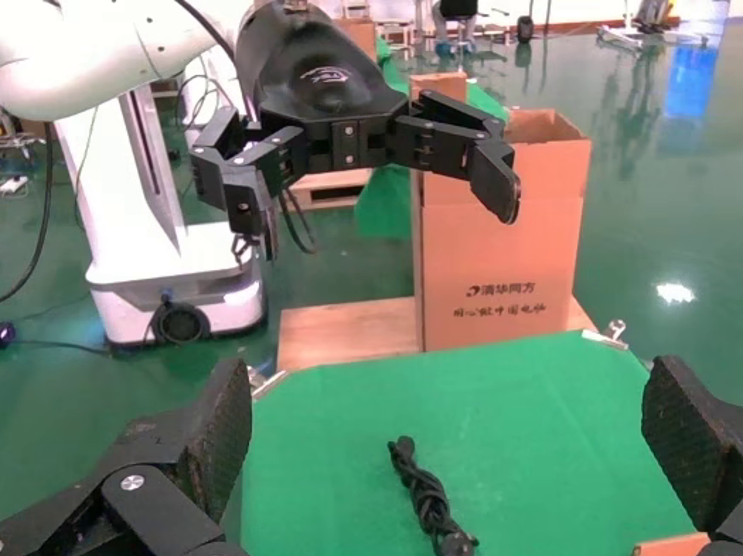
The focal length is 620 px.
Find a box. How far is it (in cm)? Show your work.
Pixel: (493, 268)
Edge pixels: (417, 232), (579, 227)
Span in the image = sqrt((579 - 417)^2 + (232 - 227)^2) = 162 px
Real span ≈ 41.1 cm
Distance from the camera = focal length * real span / span in the image = 620 * 41.1 / 162 = 157.3 cm
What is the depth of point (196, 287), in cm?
223.8
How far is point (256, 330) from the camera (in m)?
2.366
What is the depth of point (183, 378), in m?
2.145
